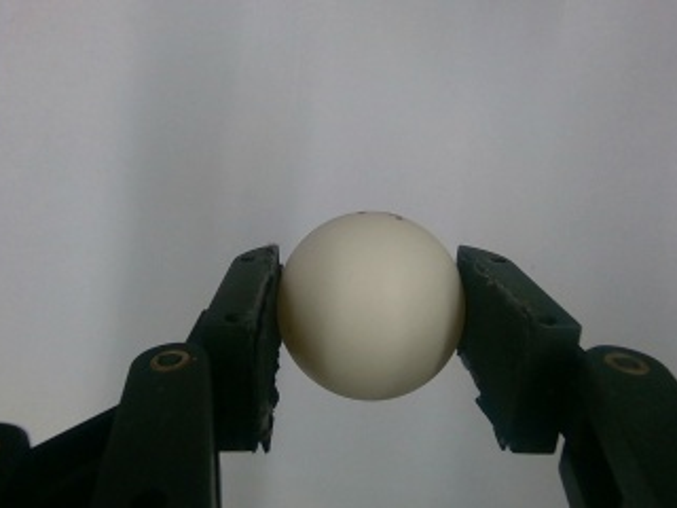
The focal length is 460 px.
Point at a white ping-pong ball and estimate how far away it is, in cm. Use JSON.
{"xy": [369, 291], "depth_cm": 7.6}
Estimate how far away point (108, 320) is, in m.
0.302
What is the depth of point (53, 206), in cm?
30.8
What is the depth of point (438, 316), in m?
0.079
